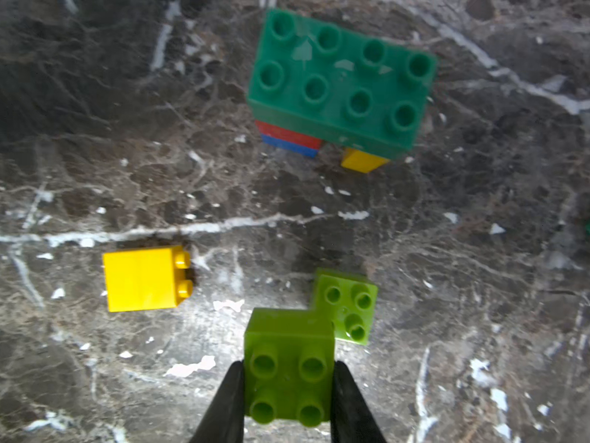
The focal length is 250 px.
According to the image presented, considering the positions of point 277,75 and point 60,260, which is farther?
point 60,260

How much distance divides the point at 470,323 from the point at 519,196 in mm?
77

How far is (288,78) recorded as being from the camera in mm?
90

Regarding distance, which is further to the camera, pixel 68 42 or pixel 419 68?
pixel 68 42

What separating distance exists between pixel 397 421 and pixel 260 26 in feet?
0.79

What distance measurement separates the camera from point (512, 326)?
158mm

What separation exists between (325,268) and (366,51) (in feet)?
0.34

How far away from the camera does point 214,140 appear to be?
0.15 m

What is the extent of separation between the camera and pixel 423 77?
87mm

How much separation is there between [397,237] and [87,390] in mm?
217

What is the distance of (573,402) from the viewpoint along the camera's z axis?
6.35 inches

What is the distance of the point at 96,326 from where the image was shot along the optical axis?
0.15 metres

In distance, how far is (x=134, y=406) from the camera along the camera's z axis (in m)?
0.15

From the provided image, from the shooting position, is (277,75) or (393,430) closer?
(277,75)

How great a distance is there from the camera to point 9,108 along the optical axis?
0.14 m

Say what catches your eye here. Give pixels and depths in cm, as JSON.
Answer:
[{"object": "lime brick", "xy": [288, 387], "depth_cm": 8.4}]

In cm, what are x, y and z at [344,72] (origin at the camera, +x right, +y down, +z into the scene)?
(1.8, -4.9, 9.0)

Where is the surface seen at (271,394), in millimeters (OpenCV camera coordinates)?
(-8, 55, 84)
